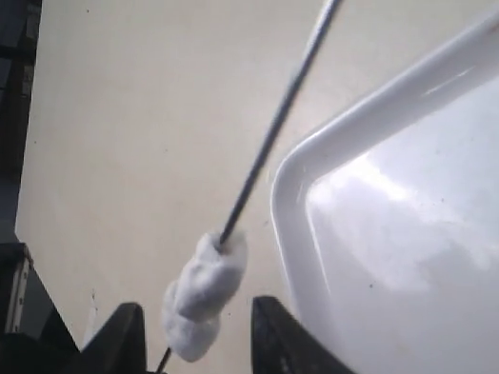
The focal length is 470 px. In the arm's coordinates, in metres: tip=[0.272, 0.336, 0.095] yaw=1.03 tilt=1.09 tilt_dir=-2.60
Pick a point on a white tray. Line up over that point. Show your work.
White tray: pixel (386, 197)
Going straight down, the gripper lands at: (441, 315)
Gap right in the image: about -0.022 m
Gap up in the image: about 0.045 m
Image right, in the arm's axes = (cos(yaw), sin(yaw)) = (cos(1.03), sin(1.03)) = (0.515, 0.857)
Image up, in the arm's axes = (-sin(yaw), cos(yaw)) = (-0.857, 0.515)
Move = gap right * image right + gap up * image up = -0.022 * (0.515, 0.857) + 0.045 * (-0.857, 0.515) = (-0.050, 0.004) m
New position = tip + move = (0.272, 0.336) + (-0.050, 0.004) = (0.222, 0.340) m
Length of the move = sqrt((-0.050)^2 + 0.004^2) = 0.050 m
Lined up before the move (within 0.02 m)? 0.050 >= 0.02, so no
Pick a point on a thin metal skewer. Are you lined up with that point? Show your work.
Thin metal skewer: pixel (330, 16)
Going straight down, the gripper lands at: (441, 315)
Gap right in the image: about -0.048 m
Gap up in the image: about 0.133 m
Image right, in the arm's axes = (cos(yaw), sin(yaw)) = (cos(1.03), sin(1.03)) = (0.515, 0.857)
Image up, in the arm's axes = (-sin(yaw), cos(yaw)) = (-0.857, 0.515)
Move = gap right * image right + gap up * image up = -0.048 * (0.515, 0.857) + 0.133 * (-0.857, 0.515) = (-0.139, 0.027) m
New position = tip + move = (0.272, 0.336) + (-0.139, 0.027) = (0.133, 0.363) m
Length of the move = sqrt((-0.139)^2 + 0.027^2) = 0.142 m
Lined up (within 0.02 m)? 0.142 >= 0.02, so no
